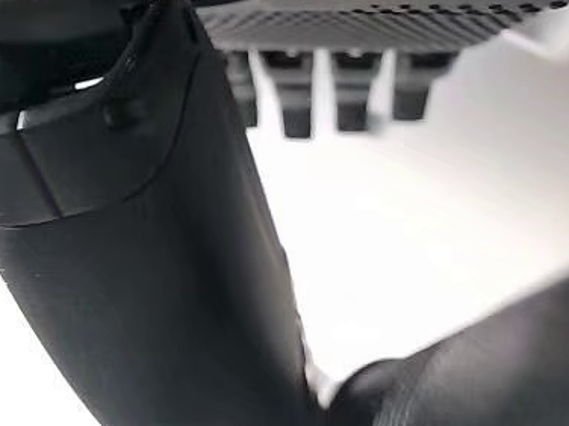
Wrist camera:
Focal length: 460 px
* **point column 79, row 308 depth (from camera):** 0.07 meters
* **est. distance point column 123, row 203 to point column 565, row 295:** 0.07 meters
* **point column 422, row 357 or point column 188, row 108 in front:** point column 188, row 108
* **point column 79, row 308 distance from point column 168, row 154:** 0.03 meters
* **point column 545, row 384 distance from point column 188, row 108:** 0.07 meters
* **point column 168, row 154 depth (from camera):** 0.07 meters
